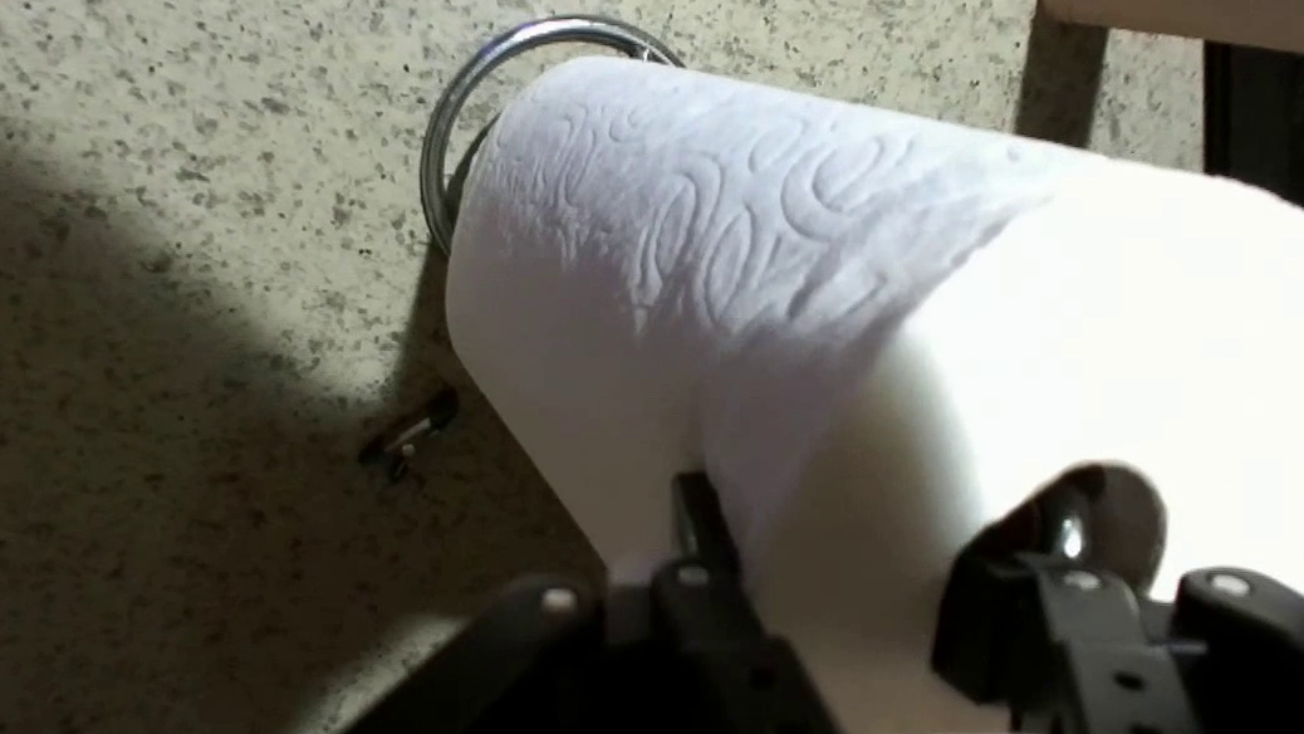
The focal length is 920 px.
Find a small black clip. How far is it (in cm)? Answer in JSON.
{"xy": [393, 449], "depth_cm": 44.5}
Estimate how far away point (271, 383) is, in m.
0.42
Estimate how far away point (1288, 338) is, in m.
0.13
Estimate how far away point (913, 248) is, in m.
0.13
